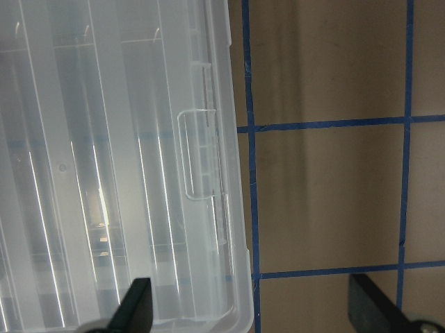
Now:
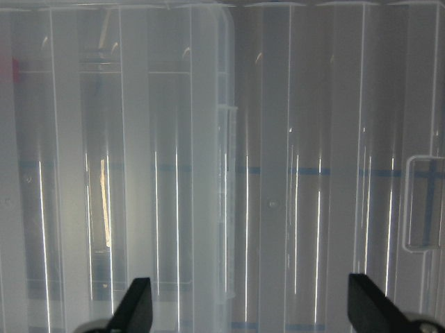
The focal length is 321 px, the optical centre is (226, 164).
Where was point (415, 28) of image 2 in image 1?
out of view
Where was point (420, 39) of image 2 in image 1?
out of view
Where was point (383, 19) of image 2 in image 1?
out of view
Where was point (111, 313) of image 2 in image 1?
[114, 278]
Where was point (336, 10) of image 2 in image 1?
out of view
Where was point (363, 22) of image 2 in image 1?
out of view
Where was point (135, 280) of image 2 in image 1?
on the gripper
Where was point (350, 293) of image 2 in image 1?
on the gripper
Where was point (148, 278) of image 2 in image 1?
on the gripper
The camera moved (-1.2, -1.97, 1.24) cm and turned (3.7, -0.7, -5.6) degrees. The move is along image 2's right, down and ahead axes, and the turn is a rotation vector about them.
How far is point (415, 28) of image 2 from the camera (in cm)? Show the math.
In image 1: out of view, so can't triangulate
Estimated depth ≈ 44.6 cm
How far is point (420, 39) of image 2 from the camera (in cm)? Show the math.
In image 1: out of view, so can't triangulate
Estimated depth ≈ 44.8 cm
